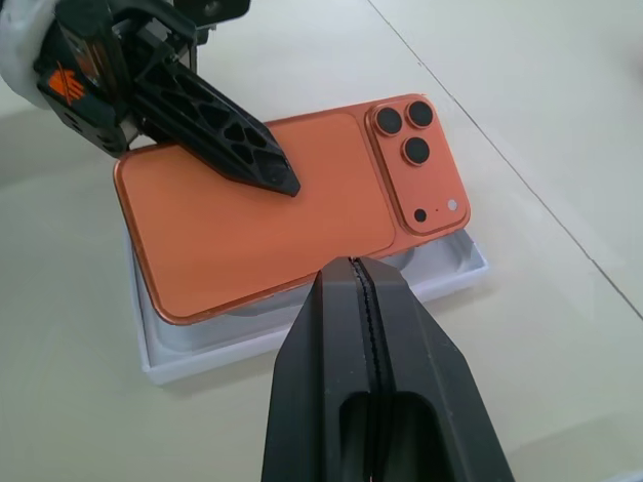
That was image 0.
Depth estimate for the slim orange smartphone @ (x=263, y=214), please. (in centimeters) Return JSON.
{"value_cm": 16.3}
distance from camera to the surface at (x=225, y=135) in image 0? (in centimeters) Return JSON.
{"value_cm": 15.5}
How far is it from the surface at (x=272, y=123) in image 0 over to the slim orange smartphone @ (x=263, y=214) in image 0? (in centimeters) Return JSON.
{"value_cm": 4.2}
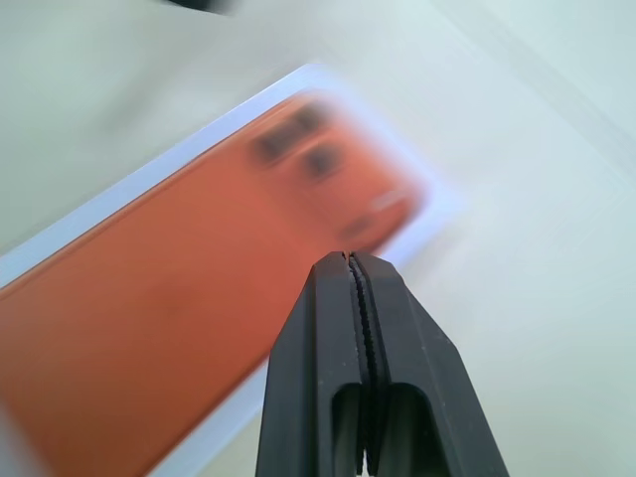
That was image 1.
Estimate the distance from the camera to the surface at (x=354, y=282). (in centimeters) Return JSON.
{"value_cm": 7.9}
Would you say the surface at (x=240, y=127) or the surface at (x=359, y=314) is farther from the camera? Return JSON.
{"value": "surface at (x=240, y=127)"}
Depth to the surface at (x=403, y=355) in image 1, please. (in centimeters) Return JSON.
{"value_cm": 6.2}
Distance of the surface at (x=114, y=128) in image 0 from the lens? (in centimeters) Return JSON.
{"value_cm": 14.9}
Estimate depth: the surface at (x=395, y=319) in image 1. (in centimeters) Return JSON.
{"value_cm": 6.8}
